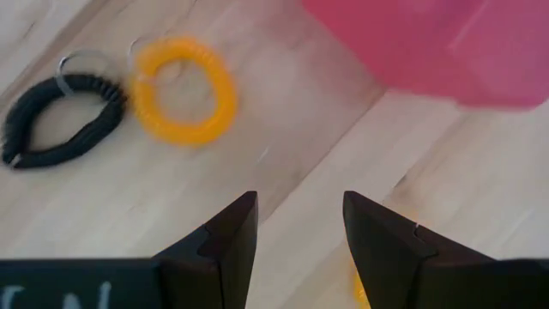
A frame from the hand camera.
### Suppose a haze effect is added that grows stronger toward the top of the picture; which of the orange keychain at (168, 51) or the black spring keychain at (21, 158) looks hazier?
The orange keychain

### Supposing the image were spun a quarter turn twice, would the orange keychain at (168, 51) lie to the left or right of the black spring keychain at (21, 158)?
Left

### If the gripper drifted off the black spring keychain at (21, 158) and ended up over the orange keychain at (168, 51), which way did it drift, right or left?
Right

